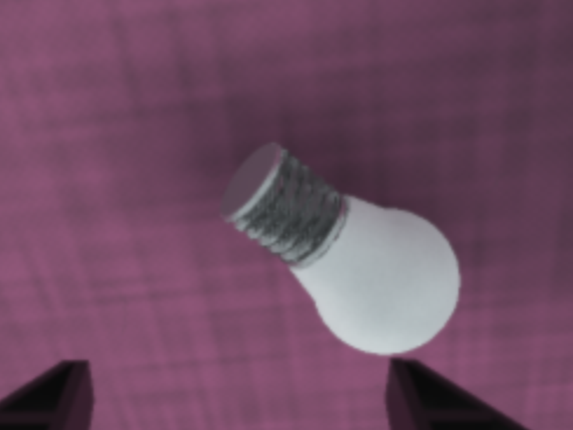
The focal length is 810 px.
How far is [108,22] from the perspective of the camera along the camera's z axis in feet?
0.469

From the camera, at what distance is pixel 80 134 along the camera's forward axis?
15.5 cm

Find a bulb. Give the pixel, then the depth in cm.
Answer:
(347, 253), 14.4 cm

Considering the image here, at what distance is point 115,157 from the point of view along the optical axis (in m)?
0.158

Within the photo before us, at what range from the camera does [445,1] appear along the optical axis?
5.61 inches

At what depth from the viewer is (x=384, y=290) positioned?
14.4cm
